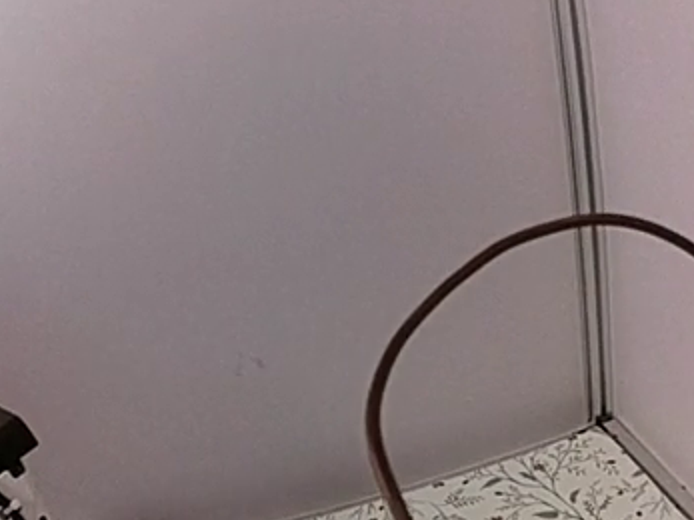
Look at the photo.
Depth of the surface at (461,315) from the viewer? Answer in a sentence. From the viewpoint of this photo, the surface at (461,315) is 85.2 cm away.
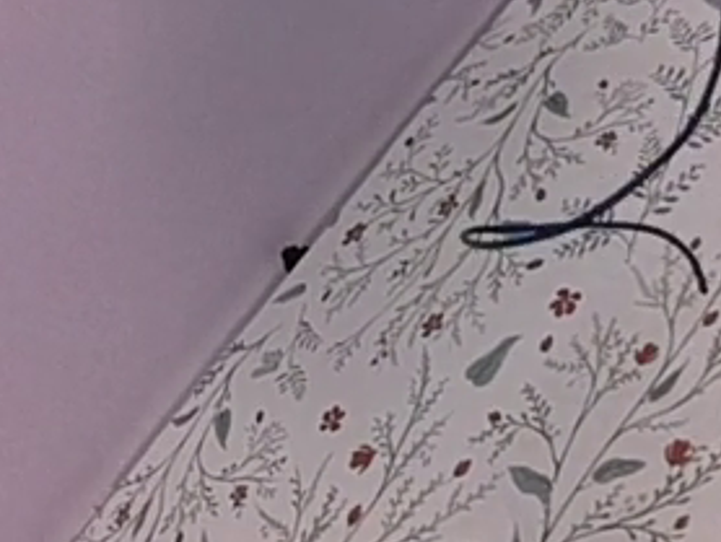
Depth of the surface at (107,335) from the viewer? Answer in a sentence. From the viewpoint of this photo, the surface at (107,335) is 58.0 cm away.
